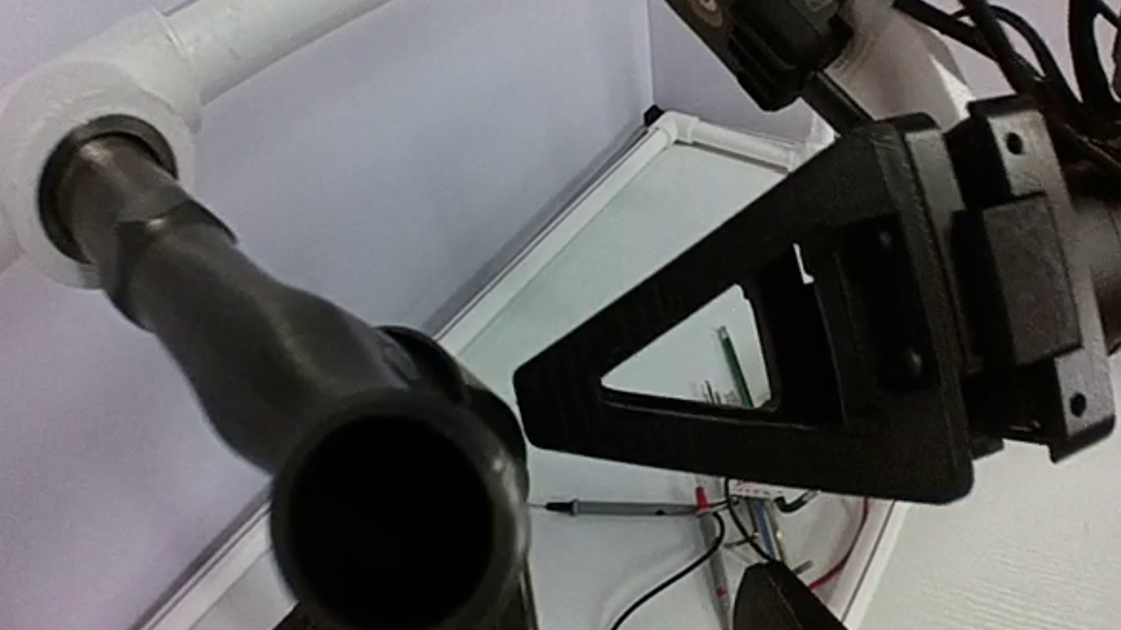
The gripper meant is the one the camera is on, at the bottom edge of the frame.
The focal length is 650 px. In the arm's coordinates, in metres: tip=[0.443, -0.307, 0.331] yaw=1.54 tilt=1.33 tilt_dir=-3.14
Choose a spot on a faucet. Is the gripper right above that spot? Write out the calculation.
Faucet: at (259, 337)
Going straight down, the gripper lands: below the picture
Gap right in the picture ≈ -0.022 m
Gap up in the picture ≈ 0.003 m
Picture right, in the arm's axes = (cos(yaw), sin(yaw)) = (cos(1.54), sin(1.54)) = (0.031, 1.000)
Picture up, in the arm's axes = (-sin(yaw), cos(yaw)) = (-1.000, 0.031)
Move = gap right * picture right + gap up * picture up = -0.022 * (0.031, 1.000) + 0.003 * (-1.000, 0.031) = (-0.004, -0.022) m
Goal = tip + move = (0.443, -0.307) + (-0.004, -0.022) = (0.439, -0.329) m
Length of the move = sqrt((-0.004)^2 + (-0.022)^2) = 0.022 m
Lined up (within 0.02 m)? 0.022 >= 0.02, so no
